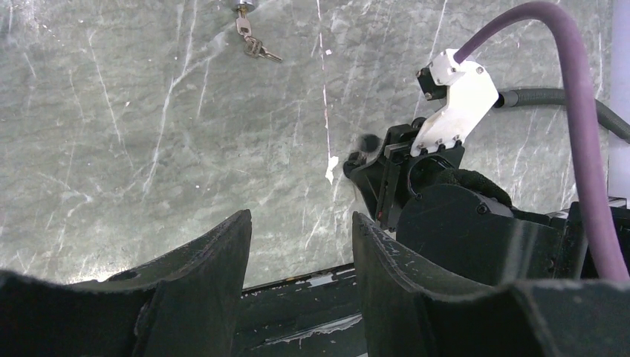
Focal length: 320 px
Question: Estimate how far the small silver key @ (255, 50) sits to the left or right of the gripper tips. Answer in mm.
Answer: Left 58 millimeters.

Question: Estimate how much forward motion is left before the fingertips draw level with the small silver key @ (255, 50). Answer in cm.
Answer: Approx. 23.5 centimeters.

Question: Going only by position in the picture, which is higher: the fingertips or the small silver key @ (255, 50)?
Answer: The small silver key @ (255, 50).

